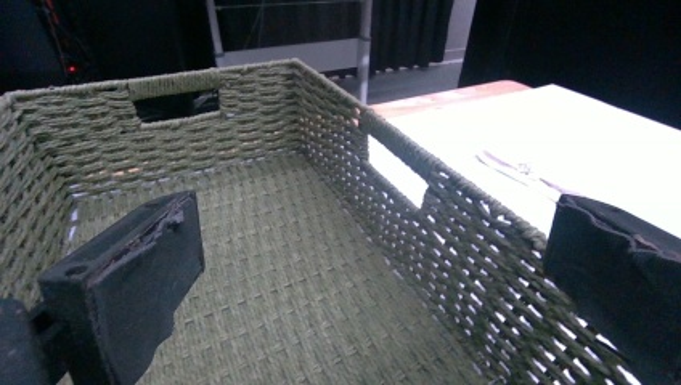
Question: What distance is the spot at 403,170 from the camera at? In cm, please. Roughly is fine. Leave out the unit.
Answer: 42

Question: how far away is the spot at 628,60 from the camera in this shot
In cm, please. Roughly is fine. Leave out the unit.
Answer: 101

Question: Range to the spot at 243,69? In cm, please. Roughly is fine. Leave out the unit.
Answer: 36

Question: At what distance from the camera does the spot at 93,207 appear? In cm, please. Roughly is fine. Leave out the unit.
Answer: 35

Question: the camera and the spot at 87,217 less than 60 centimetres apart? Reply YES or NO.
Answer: YES

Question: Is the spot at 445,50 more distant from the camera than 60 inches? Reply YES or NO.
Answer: YES

